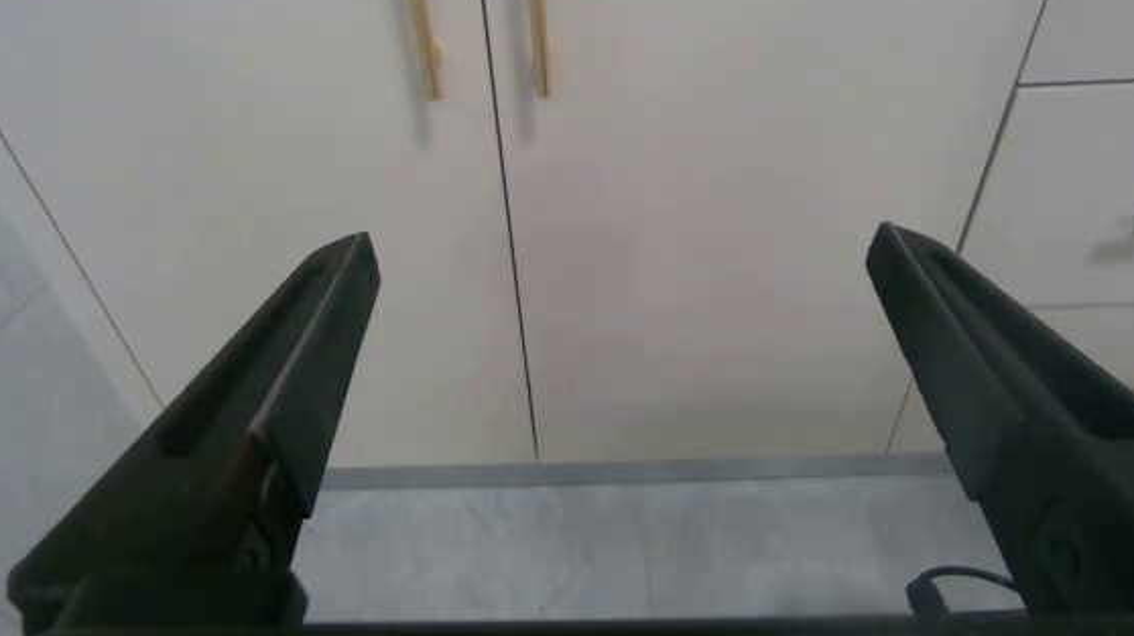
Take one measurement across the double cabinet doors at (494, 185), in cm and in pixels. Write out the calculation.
Actual size ≈ 78.5 cm
Endpoints: (33, 185), (976, 185)
Size in pixels = 976 - 33 = 943 px
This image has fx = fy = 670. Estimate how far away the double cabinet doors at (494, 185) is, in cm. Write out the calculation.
Depth = focal length * actual size / size in pixels = 670 * 78.5 / 943 = 55.8 cm
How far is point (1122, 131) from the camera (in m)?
0.523
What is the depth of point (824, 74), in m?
0.495
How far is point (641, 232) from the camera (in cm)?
57.6
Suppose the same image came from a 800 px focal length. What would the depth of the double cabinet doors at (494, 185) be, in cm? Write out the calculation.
Depth = focal length * actual size / size in pixels = 800 * 78.5 / 943 = 66.6 cm
